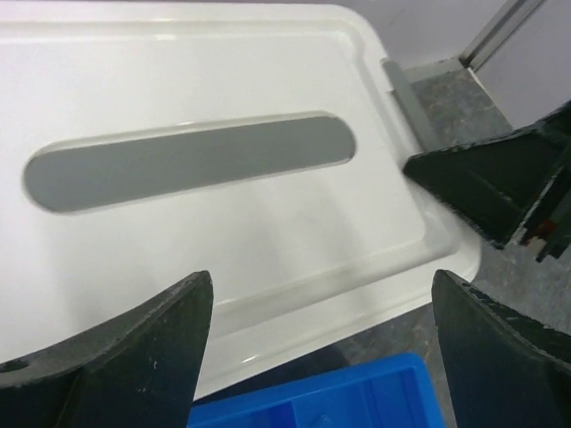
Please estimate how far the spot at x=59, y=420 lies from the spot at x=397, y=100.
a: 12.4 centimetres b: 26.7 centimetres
b
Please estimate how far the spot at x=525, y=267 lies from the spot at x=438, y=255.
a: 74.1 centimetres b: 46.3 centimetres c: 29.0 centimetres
c
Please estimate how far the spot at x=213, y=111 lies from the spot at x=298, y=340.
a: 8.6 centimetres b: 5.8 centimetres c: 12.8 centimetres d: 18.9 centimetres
c
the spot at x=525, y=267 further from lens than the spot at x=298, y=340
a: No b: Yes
b
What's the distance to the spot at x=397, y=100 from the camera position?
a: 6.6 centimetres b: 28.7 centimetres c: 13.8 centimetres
b
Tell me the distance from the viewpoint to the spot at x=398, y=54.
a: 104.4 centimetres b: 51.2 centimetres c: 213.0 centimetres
b
